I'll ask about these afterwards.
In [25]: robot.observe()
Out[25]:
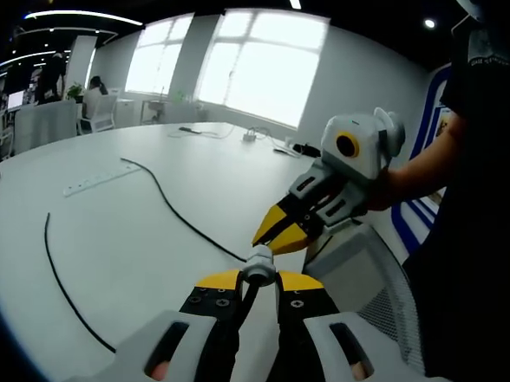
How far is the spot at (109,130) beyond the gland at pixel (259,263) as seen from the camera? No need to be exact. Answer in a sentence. The depth of the spot at (109,130) minus the depth of the gland at pixel (259,263) comes out to 70 centimetres.
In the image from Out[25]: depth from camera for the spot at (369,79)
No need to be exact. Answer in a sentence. From where the picture was taken, the spot at (369,79) is about 170 centimetres away.
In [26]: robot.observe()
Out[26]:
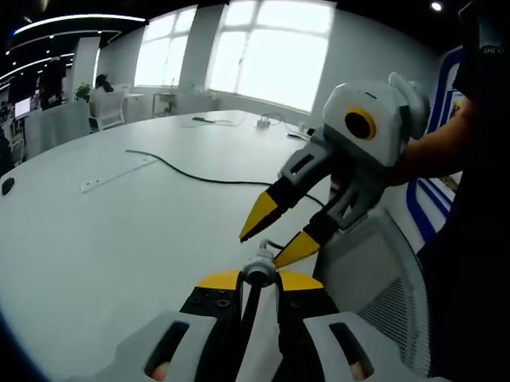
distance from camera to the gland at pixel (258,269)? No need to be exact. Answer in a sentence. By my estimate, the gland at pixel (258,269) is 11 centimetres from the camera.
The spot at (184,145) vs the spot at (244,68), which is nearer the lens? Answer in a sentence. Of the spot at (184,145) and the spot at (244,68), the camera is closer to the spot at (184,145).
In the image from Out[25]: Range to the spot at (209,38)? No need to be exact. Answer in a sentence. The distance between the lens and the spot at (209,38) is 231 centimetres.
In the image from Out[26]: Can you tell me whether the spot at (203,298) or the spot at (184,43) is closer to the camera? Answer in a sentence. Looking at the spot at (203,298) and the spot at (184,43), what sits nearer the lens is the spot at (203,298).
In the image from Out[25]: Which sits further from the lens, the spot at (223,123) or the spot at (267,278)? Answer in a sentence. From the camera's viewpoint, the farther of the spot at (267,278) and the spot at (223,123) is the spot at (223,123).
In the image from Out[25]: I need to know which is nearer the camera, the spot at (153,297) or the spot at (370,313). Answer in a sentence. Between the spot at (153,297) and the spot at (370,313), the one closer to the camera is the spot at (370,313).
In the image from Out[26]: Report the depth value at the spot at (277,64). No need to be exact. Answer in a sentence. Relative to the camera, the spot at (277,64) sits at a depth of 218 centimetres.
